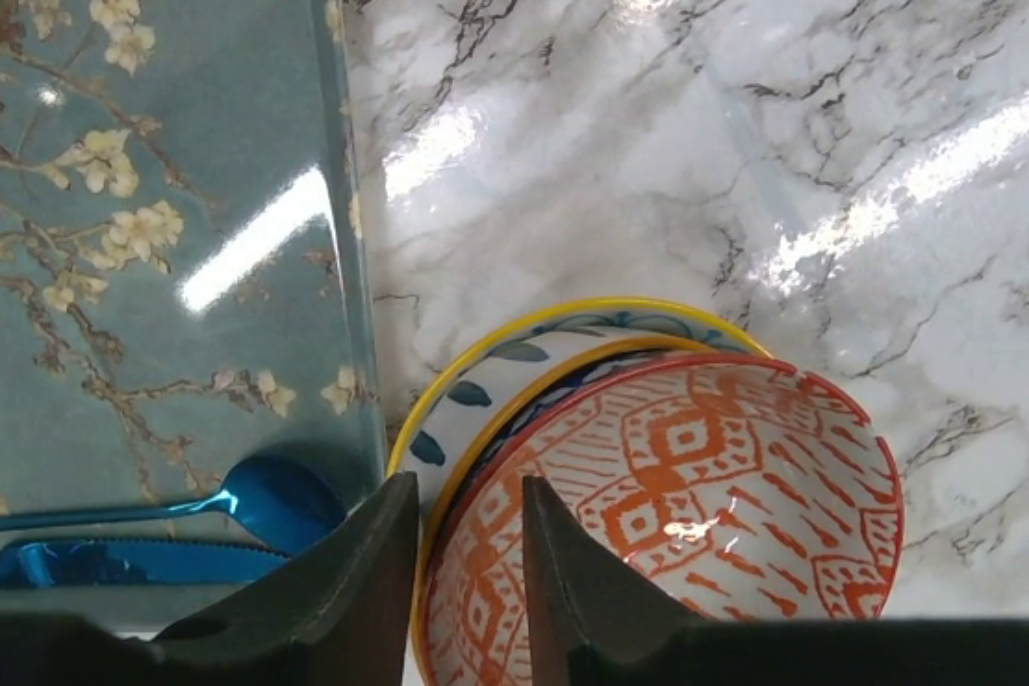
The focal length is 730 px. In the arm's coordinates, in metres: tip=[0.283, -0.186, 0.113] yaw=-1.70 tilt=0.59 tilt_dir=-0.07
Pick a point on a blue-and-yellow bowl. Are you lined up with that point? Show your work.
Blue-and-yellow bowl: pixel (492, 358)
Going straight down, the gripper lands at: (468, 489)
Error right in the image ≈ 0.003 m
Error up in the image ≈ 0.021 m
Image right, in the arm's axes = (cos(yaw), sin(yaw)) = (cos(-1.70), sin(-1.70)) = (-0.129, -0.992)
Image up, in the arm's axes = (-sin(yaw), cos(yaw)) = (0.992, -0.129)
Move = error right · image right + error up · image up = 0.003 · (-0.129, -0.992) + 0.021 · (0.992, -0.129) = (0.020, -0.006) m
New position = tip + move = (0.283, -0.186) + (0.020, -0.006) = (0.303, -0.192) m
Distance to move = √(0.020² + (-0.006)²) = 0.021 m
Lined up (within 0.02 m)? 0.021 ≥ 0.02, so no
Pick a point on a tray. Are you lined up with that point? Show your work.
Tray: pixel (106, 223)
Going straight down, the gripper lands at: (468, 489)
Error right in the image ≈ -0.121 m
Error up in the image ≈ 0.050 m
Image right, in the arm's axes = (cos(yaw), sin(yaw)) = (cos(-1.70), sin(-1.70)) = (-0.129, -0.992)
Image up, in the arm's axes = (-sin(yaw), cos(yaw)) = (0.992, -0.129)
Move = error right · image right + error up · image up = -0.121 · (-0.129, -0.992) + 0.050 · (0.992, -0.129) = (0.065, 0.114) m
New position = tip + move = (0.283, -0.186) + (0.065, 0.114) = (0.348, -0.072) m
Distance to move = √(0.065² + 0.114²) = 0.131 m
Lined up (within 0.02 m)? 0.131 ≥ 0.02, so no
